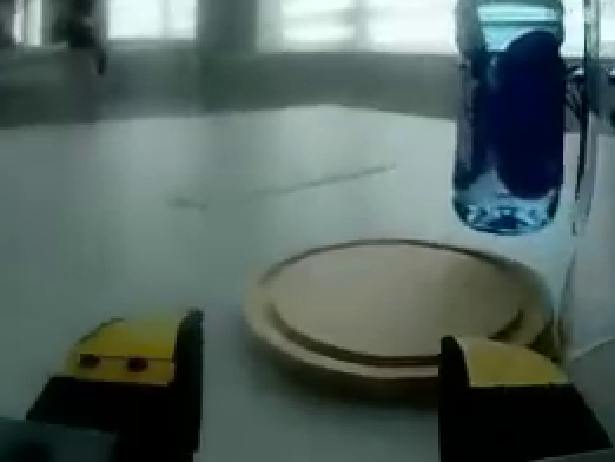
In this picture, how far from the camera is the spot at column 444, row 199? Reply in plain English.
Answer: Measured from the camera, the spot at column 444, row 199 is 21.2in away.
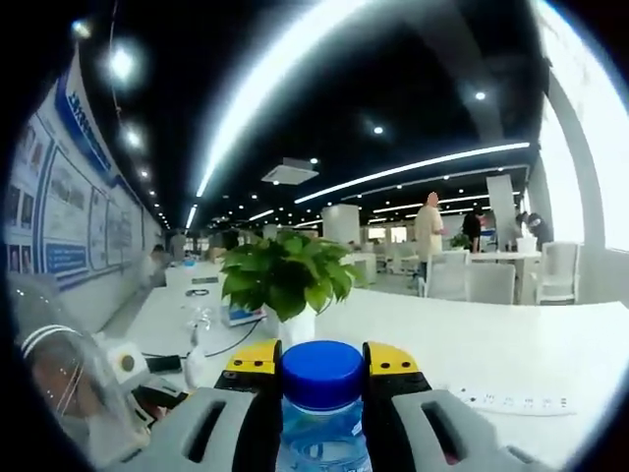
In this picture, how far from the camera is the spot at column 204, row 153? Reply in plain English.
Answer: Measured from the camera, the spot at column 204, row 153 is 113.6in away.
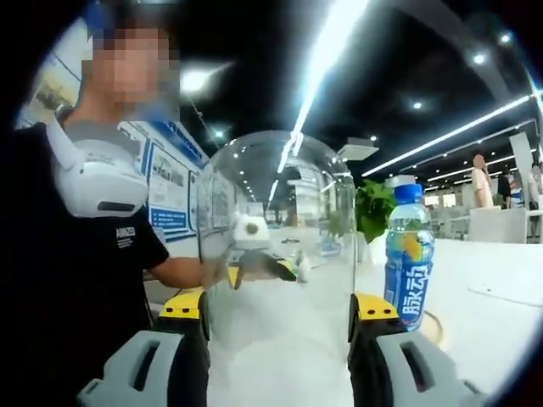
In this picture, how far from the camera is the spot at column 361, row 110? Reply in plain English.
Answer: Measured from the camera, the spot at column 361, row 110 is 100.2in away.
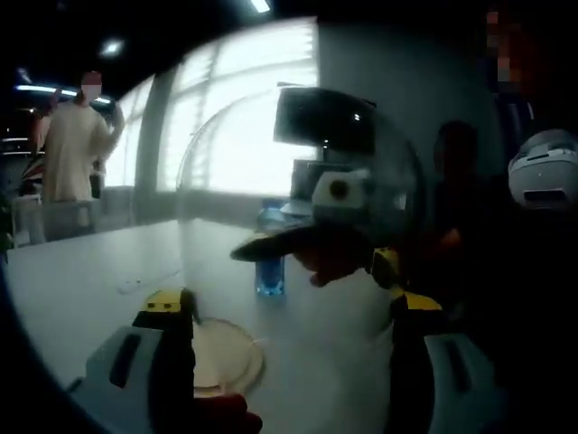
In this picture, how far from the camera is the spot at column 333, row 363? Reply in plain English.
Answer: Measured from the camera, the spot at column 333, row 363 is 8.0in away.
